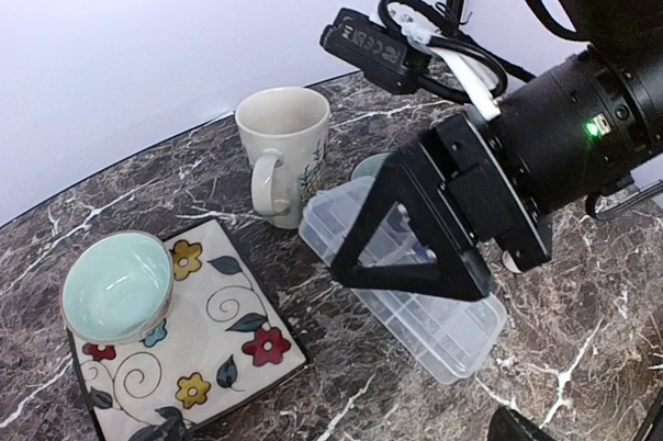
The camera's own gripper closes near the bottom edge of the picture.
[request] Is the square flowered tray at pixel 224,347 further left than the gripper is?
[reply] Yes
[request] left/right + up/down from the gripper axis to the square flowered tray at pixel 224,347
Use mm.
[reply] 106 mm to the left, 138 mm down
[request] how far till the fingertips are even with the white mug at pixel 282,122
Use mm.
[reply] 348 mm
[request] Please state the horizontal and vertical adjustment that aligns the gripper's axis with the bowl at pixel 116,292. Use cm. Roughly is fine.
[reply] 22 cm to the left, 9 cm down
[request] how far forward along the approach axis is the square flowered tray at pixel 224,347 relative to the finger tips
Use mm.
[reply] 198 mm
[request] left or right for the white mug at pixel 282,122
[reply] Left
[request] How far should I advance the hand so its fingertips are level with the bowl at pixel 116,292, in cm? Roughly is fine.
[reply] 21 cm
